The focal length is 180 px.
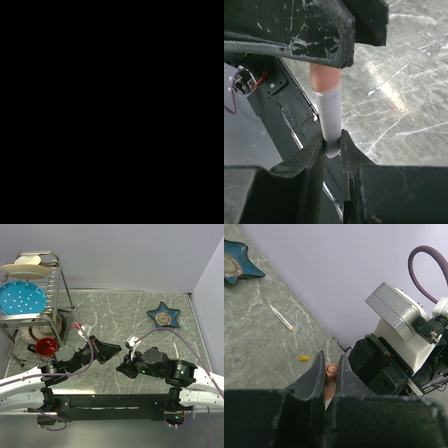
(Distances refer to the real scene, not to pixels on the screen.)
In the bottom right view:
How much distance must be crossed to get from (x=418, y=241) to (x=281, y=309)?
492mm

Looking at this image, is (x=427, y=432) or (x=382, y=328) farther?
(x=382, y=328)

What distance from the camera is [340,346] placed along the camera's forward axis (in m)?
0.77

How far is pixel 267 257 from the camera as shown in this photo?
769mm

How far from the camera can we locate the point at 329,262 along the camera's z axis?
68.8 cm

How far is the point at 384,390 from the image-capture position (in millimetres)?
160

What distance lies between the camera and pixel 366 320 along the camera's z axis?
2.380 ft

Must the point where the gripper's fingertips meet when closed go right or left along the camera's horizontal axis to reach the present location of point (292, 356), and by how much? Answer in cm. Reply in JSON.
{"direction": "left", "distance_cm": 13.0}

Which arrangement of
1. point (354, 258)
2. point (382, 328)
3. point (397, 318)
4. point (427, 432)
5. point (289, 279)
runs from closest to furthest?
point (427, 432)
point (397, 318)
point (382, 328)
point (354, 258)
point (289, 279)

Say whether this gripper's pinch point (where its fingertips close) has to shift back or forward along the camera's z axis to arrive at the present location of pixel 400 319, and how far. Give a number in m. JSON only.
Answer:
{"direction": "back", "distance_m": 0.018}

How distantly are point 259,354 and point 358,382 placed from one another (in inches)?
17.41

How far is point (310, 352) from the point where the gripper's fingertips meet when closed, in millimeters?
472

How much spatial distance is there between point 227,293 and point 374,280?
0.47 metres

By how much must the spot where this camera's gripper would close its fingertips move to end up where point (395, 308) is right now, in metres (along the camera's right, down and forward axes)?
(0.045, -0.040, -0.014)

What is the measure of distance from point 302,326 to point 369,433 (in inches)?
25.27

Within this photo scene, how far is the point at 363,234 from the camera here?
0.61 meters

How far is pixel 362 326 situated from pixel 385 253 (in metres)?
0.28

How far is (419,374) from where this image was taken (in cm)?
19.9

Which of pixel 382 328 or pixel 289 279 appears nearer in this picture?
pixel 382 328

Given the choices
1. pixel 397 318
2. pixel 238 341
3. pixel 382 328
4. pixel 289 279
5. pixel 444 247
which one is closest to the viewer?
pixel 397 318

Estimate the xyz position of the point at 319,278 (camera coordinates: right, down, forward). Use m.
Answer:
(-0.067, -0.227, 0.731)

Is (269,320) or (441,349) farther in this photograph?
(269,320)

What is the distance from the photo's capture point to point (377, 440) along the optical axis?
2.8 cm

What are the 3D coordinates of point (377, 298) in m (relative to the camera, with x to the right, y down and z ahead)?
(0.034, -0.030, 0.147)

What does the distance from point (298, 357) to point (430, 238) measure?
542 millimetres

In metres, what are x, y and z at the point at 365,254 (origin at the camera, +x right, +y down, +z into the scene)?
(0.103, -0.283, 0.630)

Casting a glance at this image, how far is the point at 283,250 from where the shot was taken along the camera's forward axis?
29.15 inches
